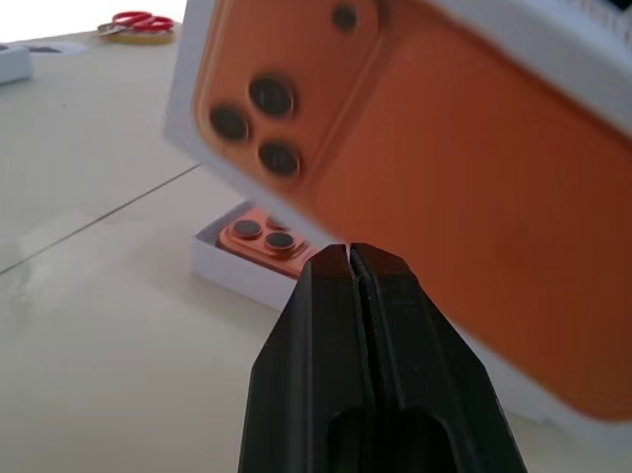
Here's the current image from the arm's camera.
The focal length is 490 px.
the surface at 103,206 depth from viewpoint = 0.299 metres
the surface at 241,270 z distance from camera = 0.241 metres
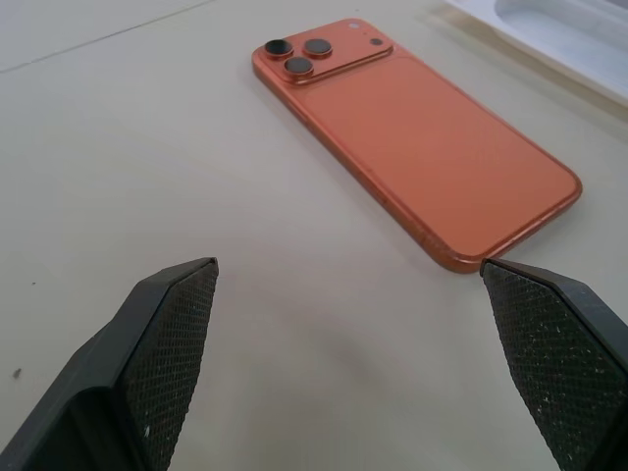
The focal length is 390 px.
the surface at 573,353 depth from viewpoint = 0.066 metres
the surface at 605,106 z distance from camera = 0.208 metres
